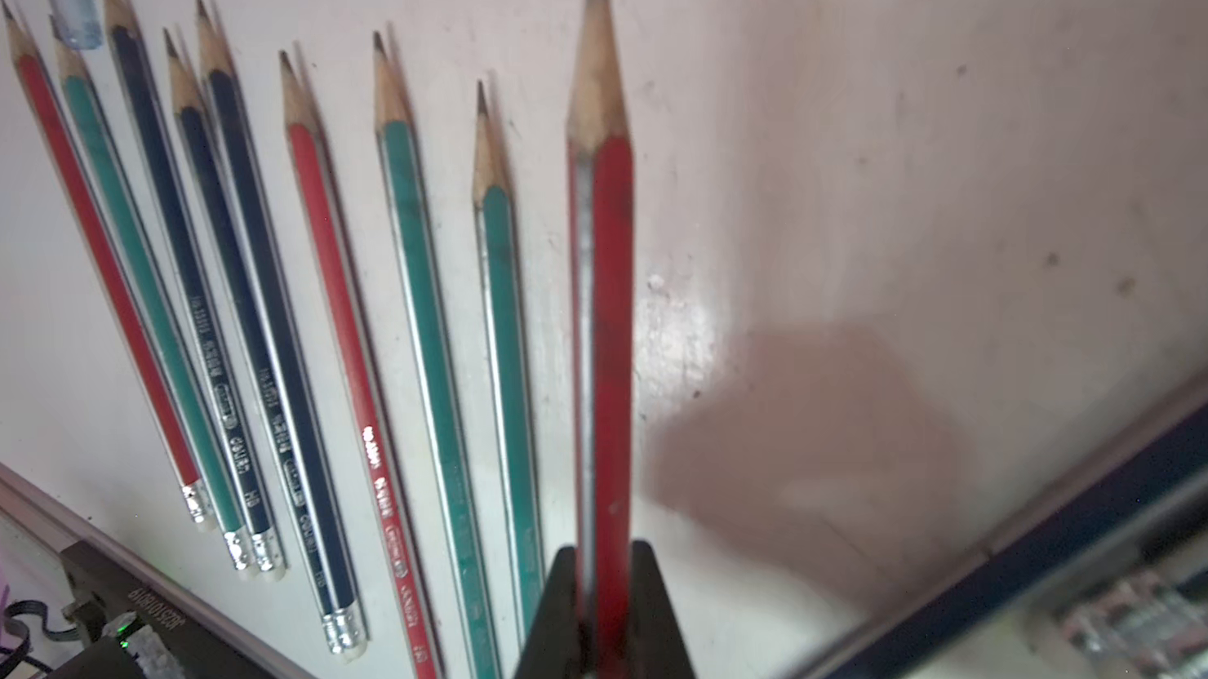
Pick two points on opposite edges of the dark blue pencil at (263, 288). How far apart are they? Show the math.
True span ≈ 18.5 cm
Edges: (197, 1), (349, 655)
Apparent span = √((349 - 197)² + (655 - 1)²) = 671 px
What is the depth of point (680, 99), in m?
0.088
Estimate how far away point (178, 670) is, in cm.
24.7
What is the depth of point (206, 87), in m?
0.140
